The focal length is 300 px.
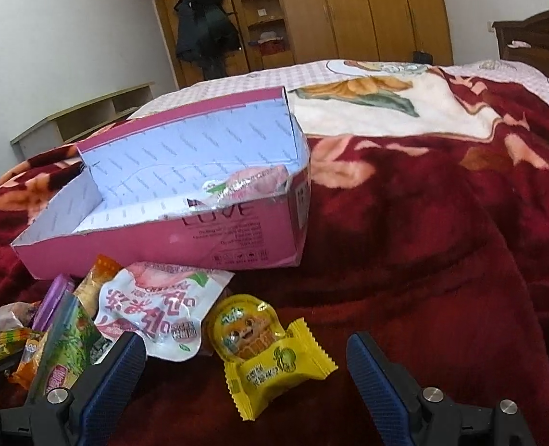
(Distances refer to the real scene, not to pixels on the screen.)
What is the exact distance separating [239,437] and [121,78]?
9.276ft

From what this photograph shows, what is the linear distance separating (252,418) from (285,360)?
3.1 cm

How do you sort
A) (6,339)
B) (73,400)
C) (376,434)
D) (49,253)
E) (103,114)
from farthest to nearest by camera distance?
(103,114) > (49,253) > (6,339) > (376,434) > (73,400)

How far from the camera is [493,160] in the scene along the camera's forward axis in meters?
0.26

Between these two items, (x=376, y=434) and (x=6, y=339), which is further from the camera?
(x=6, y=339)

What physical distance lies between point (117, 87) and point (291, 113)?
2.51 meters

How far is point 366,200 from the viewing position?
22.2 centimetres

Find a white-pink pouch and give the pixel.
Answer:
(160,312)

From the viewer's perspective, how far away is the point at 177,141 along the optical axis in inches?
12.32

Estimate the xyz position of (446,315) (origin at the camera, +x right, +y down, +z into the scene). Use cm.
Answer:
(8.0, 3.9, 11.5)

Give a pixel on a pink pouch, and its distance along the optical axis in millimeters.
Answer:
(247, 182), 211 millimeters

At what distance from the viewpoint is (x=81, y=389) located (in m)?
0.06

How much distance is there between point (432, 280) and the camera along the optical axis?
13.8cm

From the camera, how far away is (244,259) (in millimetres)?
185

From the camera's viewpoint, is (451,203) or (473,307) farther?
(451,203)

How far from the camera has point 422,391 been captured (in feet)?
0.23

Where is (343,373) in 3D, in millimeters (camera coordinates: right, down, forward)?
(32, 66, 117)

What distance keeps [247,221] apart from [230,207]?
0.042 feet

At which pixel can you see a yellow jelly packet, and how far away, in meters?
(271, 360), 0.118 meters

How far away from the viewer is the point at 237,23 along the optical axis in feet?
9.09
